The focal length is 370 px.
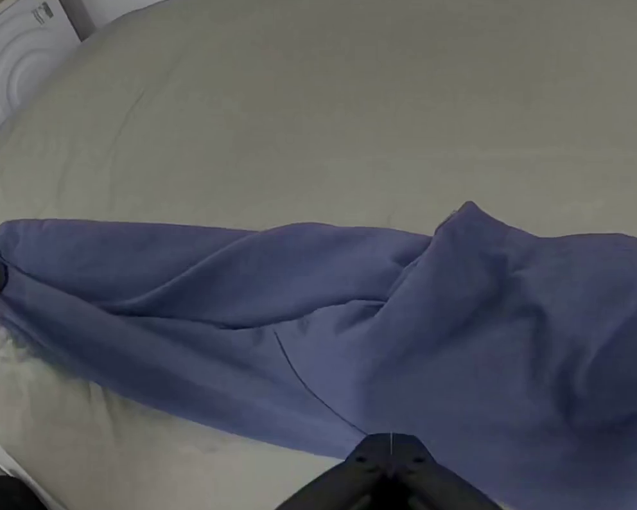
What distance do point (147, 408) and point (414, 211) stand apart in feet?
0.75

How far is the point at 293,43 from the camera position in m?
0.45

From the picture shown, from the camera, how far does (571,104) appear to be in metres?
0.27

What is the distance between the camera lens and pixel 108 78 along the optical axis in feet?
2.01

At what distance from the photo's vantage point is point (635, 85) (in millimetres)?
271

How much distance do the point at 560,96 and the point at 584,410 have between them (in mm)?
309

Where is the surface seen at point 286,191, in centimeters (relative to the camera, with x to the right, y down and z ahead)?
(-2.6, -5.0, 28.8)

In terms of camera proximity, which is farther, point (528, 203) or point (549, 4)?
point (549, 4)

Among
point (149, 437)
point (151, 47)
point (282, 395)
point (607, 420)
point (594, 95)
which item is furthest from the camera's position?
point (151, 47)

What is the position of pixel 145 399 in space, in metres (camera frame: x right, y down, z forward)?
(-0.116, 0.089, 0.211)

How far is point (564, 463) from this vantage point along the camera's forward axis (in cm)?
10.8

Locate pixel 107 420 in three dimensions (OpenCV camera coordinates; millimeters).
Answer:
(-157, 112, 221)

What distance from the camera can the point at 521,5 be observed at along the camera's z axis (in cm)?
42.5

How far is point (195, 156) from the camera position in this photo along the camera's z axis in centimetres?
34.9

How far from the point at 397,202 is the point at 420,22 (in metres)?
0.33

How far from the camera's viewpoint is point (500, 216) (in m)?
0.23

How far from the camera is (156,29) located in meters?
0.75

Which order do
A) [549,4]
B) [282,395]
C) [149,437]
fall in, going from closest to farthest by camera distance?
[282,395] < [149,437] < [549,4]

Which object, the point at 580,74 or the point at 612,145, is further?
the point at 580,74

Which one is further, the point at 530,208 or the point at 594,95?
the point at 594,95

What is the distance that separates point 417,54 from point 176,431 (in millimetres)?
423

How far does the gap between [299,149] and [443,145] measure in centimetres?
12.2

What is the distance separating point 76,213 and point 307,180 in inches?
10.85
